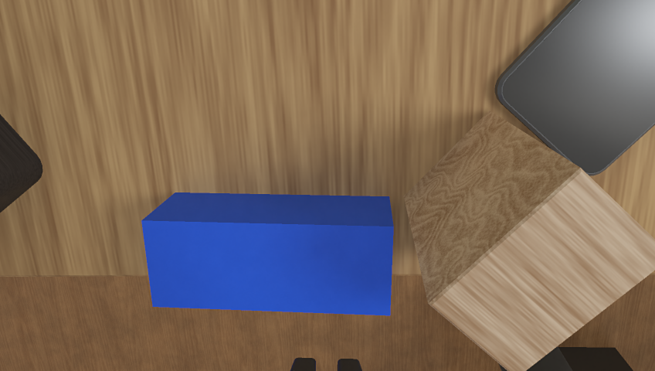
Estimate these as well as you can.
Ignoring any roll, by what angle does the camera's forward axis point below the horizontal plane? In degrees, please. 72
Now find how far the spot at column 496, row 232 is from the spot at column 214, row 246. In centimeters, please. 13
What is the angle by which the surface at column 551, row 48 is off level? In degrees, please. 0
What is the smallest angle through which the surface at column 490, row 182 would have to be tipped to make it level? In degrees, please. 90
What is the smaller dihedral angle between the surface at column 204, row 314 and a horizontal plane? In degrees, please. 0
